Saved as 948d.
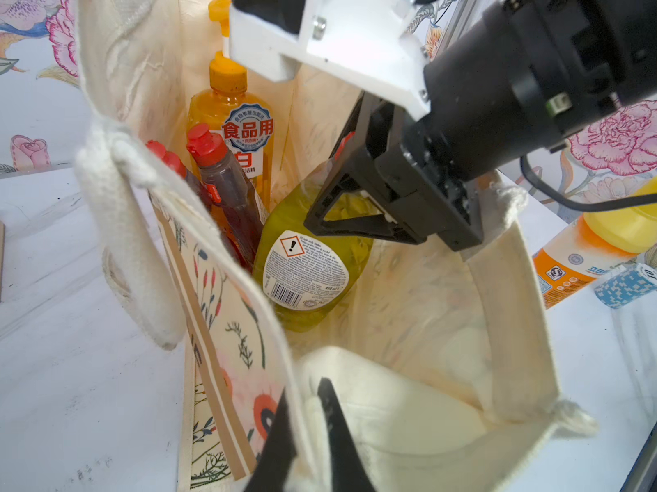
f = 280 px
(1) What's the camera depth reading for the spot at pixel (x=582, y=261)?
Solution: approx. 293 millimetres
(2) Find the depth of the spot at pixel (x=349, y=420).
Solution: approx. 105 millimetres
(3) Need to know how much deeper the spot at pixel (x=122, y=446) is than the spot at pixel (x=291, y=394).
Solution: approx. 175 millimetres
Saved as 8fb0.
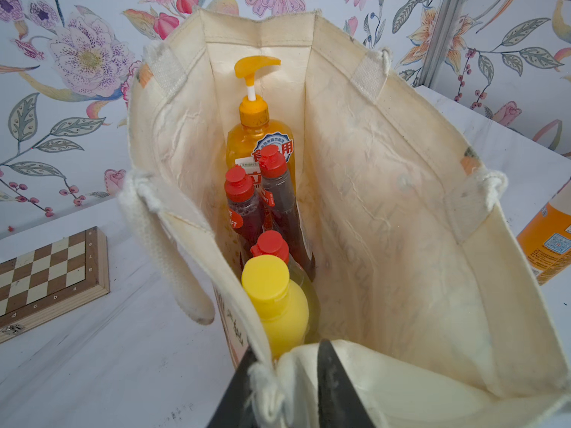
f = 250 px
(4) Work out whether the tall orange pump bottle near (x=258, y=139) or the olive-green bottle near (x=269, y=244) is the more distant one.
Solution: the tall orange pump bottle
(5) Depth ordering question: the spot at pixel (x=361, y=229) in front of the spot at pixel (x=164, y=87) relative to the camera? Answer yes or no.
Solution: no
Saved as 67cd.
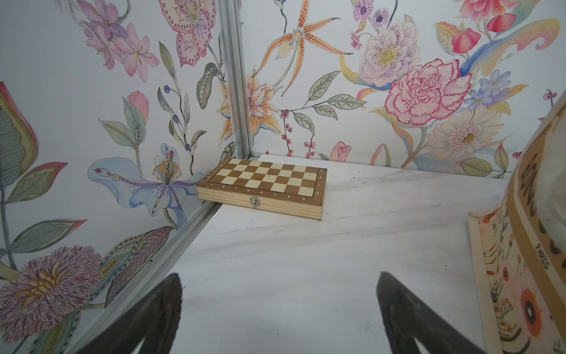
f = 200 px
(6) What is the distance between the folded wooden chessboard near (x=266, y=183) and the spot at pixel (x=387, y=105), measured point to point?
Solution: approx. 336 millimetres
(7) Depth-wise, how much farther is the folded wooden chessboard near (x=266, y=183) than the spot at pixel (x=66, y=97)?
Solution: approx. 166 millimetres
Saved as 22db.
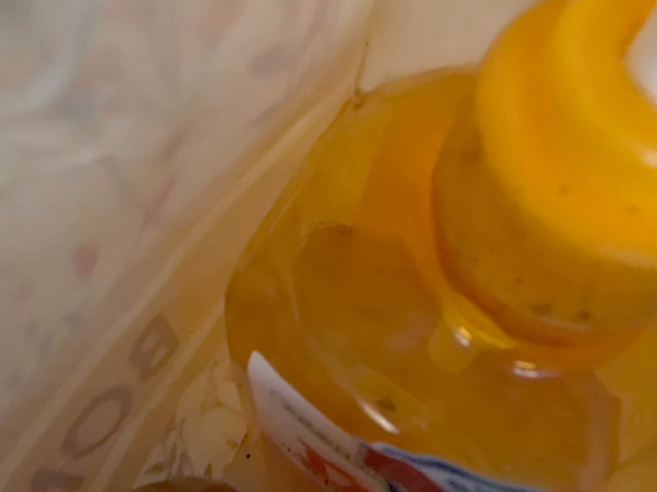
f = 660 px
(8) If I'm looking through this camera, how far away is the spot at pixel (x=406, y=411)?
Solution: approx. 91 millimetres
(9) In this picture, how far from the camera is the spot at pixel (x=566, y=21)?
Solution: approx. 66 millimetres
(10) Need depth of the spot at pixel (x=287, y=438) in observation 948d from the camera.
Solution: approx. 67 millimetres
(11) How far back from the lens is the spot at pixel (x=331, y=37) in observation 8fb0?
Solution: approx. 242 millimetres
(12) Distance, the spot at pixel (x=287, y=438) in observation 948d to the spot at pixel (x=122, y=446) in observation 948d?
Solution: approx. 288 millimetres
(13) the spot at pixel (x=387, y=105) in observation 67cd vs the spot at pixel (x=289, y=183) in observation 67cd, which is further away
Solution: the spot at pixel (x=387, y=105) in observation 67cd
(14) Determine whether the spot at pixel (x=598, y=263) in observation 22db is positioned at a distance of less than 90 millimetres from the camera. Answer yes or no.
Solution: yes
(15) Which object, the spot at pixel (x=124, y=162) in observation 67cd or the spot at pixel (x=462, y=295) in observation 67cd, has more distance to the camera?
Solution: the spot at pixel (x=124, y=162) in observation 67cd
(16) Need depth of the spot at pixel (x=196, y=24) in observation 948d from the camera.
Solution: approx. 225 millimetres
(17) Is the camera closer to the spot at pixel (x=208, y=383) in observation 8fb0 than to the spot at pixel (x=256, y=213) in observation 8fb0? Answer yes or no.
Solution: no
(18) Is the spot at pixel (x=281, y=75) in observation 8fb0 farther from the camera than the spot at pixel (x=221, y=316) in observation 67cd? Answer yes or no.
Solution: yes
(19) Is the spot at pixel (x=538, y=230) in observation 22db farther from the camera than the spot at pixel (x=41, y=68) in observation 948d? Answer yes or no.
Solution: no
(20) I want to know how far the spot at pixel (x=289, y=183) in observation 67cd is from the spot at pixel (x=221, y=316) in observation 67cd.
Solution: approx. 222 millimetres
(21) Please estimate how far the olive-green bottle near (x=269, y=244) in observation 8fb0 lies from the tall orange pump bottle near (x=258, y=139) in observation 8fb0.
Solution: approx. 142 millimetres
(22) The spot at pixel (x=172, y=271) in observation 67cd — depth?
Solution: approx. 263 millimetres
